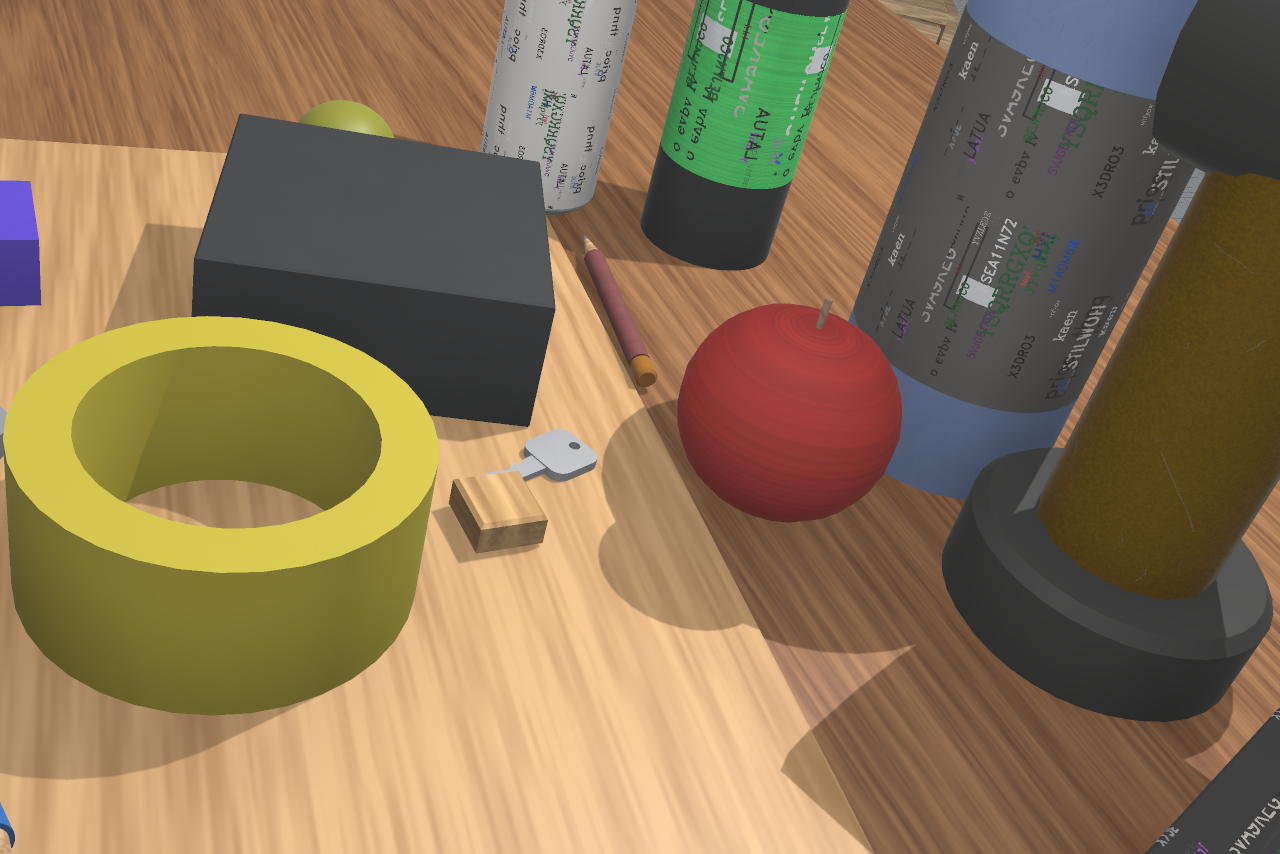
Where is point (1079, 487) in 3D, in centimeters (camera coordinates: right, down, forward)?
(13.2, 1.8, 40.2)

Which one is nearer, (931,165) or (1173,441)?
(1173,441)

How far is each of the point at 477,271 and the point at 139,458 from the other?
0.394 feet

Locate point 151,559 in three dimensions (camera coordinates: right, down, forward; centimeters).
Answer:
(-11.0, 3.0, 30.1)

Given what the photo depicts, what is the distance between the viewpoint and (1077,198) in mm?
414

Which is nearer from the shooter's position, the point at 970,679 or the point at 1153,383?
the point at 1153,383

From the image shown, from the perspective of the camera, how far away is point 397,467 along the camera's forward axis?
0.35 meters

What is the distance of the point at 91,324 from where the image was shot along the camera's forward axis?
44.6 centimetres

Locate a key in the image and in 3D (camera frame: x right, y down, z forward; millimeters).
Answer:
(555, 457), at (-28, 10, 439)

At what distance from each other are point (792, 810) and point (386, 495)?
132 mm

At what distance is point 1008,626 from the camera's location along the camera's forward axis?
1.332ft

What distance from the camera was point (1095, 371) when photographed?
58.7 centimetres

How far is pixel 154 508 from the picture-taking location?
1.256 feet

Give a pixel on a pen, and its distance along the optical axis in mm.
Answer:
(619,316), 513 mm

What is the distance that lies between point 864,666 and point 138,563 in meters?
0.21

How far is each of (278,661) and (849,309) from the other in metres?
0.33

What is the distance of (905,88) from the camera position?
83.4 cm

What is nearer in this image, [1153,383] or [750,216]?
[1153,383]

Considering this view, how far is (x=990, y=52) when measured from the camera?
41.2cm
